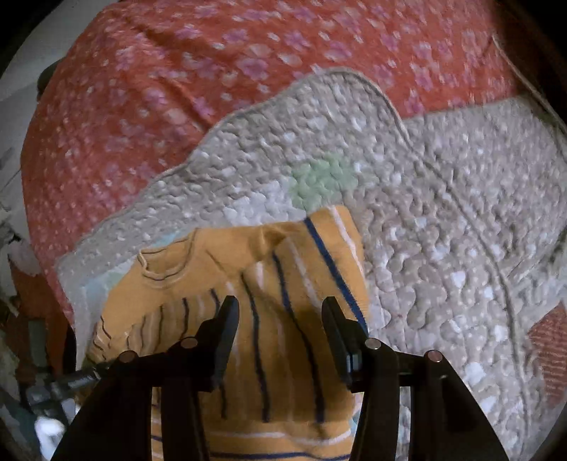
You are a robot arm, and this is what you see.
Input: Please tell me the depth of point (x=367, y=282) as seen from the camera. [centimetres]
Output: 15.3 cm
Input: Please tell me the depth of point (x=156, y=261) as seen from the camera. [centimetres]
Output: 27.1 cm
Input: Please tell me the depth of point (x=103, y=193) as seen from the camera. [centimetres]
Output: 28.4 cm
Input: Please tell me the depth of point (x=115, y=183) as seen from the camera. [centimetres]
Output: 27.5 cm
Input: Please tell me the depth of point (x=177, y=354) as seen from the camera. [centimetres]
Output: 7.2 cm
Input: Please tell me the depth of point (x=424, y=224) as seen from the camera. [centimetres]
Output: 15.0 cm
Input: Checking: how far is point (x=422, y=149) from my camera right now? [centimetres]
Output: 18.2 cm
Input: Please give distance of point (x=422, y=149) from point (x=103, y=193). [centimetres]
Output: 47.4 cm
